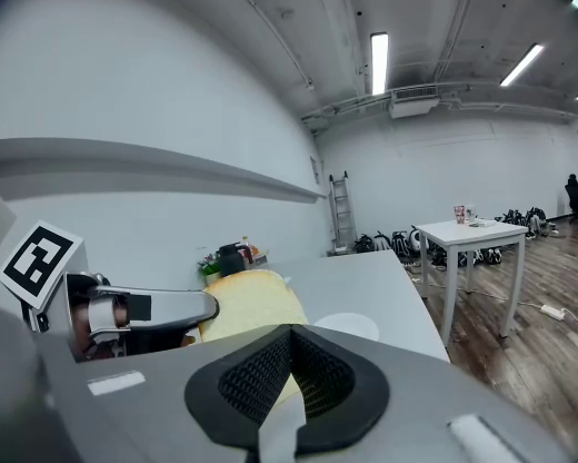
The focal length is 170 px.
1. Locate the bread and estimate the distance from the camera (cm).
(253, 294), 16 cm
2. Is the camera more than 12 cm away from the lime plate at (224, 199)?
Not in view.
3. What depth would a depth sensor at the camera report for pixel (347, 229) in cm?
Roughly 361 cm.
